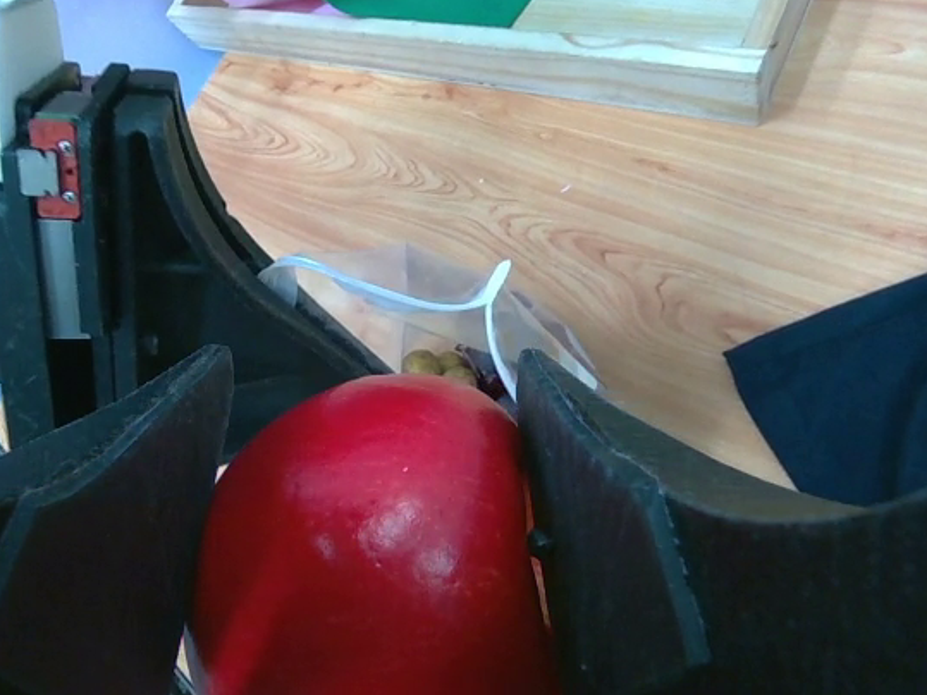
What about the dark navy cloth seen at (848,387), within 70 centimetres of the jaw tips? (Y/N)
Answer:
Y
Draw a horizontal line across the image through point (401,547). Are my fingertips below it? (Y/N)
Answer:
N
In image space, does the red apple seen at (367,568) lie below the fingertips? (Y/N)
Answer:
Y
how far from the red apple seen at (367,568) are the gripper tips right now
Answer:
Approximately 5.5 centimetres
